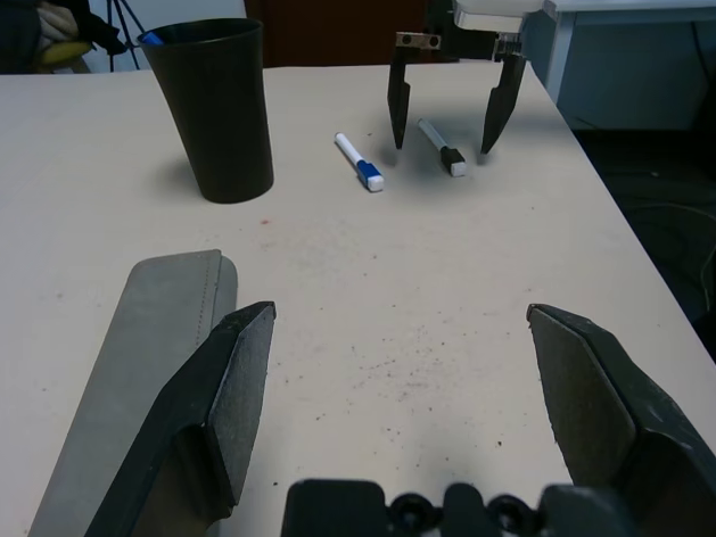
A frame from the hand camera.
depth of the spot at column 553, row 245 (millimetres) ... 275
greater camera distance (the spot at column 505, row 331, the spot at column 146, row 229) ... spot at column 146, row 229
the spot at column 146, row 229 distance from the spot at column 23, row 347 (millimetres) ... 114
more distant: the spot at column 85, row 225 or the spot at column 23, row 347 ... spot at column 85, row 225
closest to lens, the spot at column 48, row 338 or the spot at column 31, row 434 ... spot at column 31, row 434
